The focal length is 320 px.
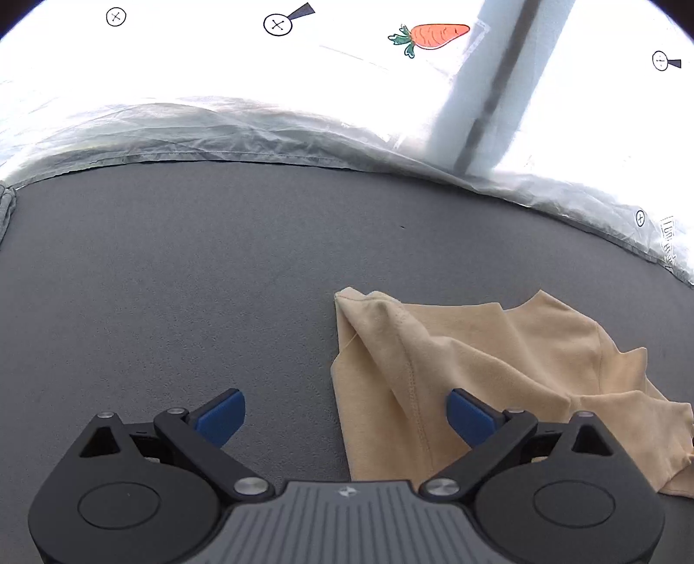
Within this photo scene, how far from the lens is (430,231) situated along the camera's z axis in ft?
0.821

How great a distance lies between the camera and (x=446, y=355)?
149 millimetres

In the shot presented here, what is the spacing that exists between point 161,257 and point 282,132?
19.5cm

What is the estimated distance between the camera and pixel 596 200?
0.341 meters

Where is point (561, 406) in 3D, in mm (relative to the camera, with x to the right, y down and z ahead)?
(119, 50, 146)

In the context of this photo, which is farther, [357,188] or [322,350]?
[357,188]

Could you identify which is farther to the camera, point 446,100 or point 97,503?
point 446,100

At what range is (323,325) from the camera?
0.630 feet

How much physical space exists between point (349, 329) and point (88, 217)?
0.252 metres

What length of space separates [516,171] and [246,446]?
0.395m

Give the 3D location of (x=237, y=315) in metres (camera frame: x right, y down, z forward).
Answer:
(-0.065, 0.000, 0.187)

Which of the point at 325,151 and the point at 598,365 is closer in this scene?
the point at 598,365

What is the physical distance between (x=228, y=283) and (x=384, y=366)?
4.44 inches

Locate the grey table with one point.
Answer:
(173,268)

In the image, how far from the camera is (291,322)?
19.0cm

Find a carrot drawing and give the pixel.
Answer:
(433, 37)

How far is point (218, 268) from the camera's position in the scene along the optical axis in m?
0.202

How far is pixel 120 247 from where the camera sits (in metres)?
0.199

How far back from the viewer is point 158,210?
8.78 inches

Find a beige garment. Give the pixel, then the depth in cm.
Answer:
(498, 361), 15.5 cm
